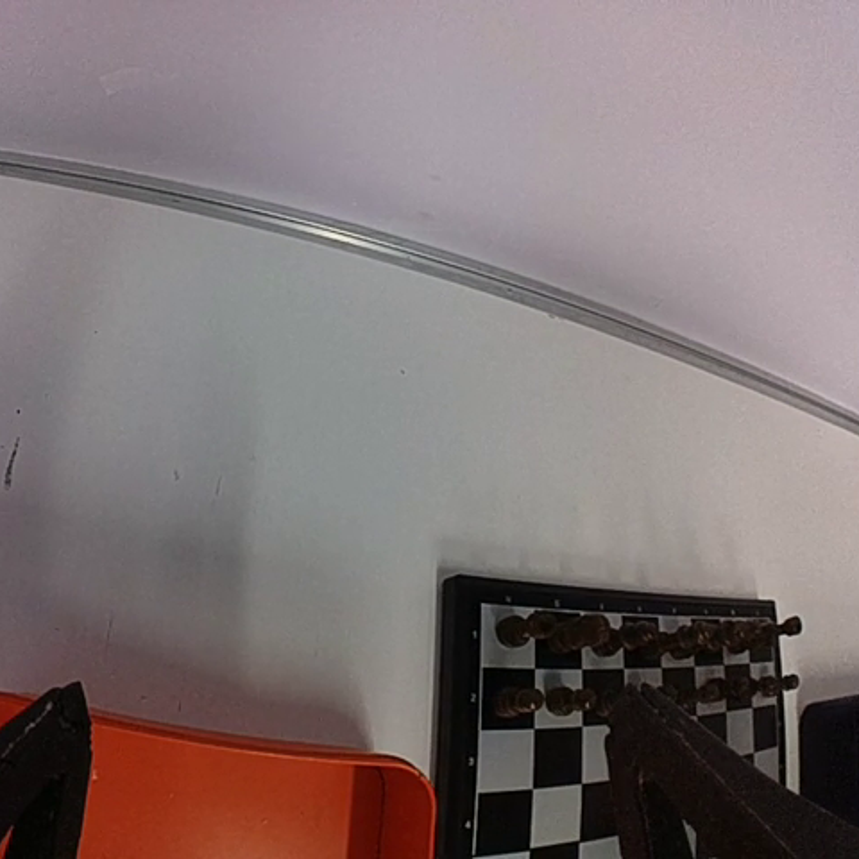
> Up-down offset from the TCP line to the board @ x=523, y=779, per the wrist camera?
7.2 inches down
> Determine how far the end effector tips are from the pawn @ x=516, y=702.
7.8 inches
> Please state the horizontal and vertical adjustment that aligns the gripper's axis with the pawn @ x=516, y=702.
3.1 inches right; 5.6 inches down
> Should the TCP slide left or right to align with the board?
right
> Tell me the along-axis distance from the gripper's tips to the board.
3.8 inches
